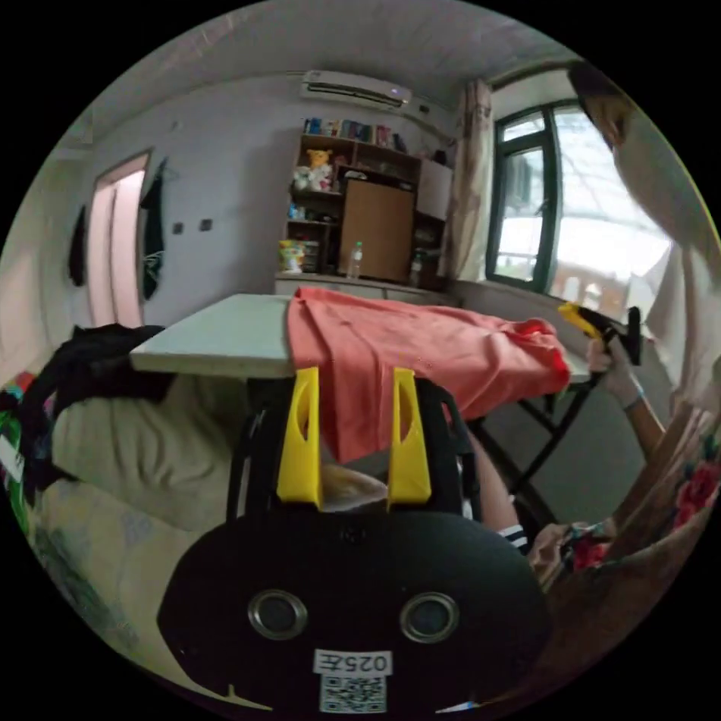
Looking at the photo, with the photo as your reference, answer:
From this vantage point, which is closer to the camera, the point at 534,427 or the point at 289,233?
the point at 534,427

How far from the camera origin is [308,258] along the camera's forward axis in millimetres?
1478

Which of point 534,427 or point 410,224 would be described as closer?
point 534,427

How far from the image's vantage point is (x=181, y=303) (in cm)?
147.5

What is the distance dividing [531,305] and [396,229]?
1.057m

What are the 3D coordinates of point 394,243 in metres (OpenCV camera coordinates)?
(0.249, -0.865, 1.434)

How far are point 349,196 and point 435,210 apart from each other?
683 millimetres

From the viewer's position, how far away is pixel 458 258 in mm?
1250

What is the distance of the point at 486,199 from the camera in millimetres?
1044

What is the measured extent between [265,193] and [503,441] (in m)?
2.600

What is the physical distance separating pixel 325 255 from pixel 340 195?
462 millimetres

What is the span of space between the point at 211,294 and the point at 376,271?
1.400 meters

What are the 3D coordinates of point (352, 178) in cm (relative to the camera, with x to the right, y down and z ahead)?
(-6.0, -131.4, 121.4)

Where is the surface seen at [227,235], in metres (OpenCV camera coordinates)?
(-1.086, -1.027, 1.369)

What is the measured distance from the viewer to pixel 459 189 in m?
1.130

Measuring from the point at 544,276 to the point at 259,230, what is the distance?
2.134 metres

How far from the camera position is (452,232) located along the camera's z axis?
1.323 meters

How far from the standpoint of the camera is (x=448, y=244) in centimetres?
139.1

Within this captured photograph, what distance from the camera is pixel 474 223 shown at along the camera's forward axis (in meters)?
1.099

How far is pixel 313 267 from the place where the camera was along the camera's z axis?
1528 millimetres
